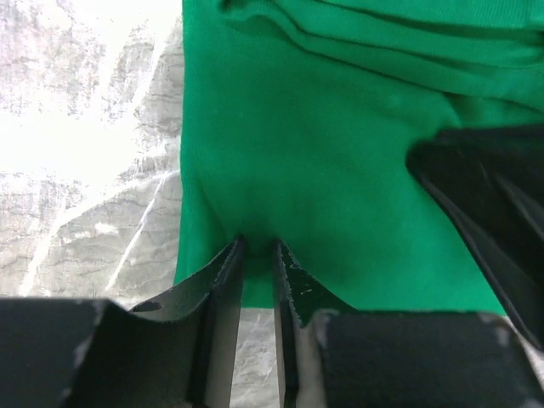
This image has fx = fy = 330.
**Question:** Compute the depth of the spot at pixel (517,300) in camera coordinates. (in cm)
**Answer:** 10.5 centimeters

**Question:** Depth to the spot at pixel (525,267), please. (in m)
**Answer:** 0.107 meters

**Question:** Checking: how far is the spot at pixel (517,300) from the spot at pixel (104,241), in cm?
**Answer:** 15.3 centimeters

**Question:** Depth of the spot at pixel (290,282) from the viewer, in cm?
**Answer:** 9.3 centimeters

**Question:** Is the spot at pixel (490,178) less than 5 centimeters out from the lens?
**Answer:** No

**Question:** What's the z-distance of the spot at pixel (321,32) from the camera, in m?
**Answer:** 0.115 meters

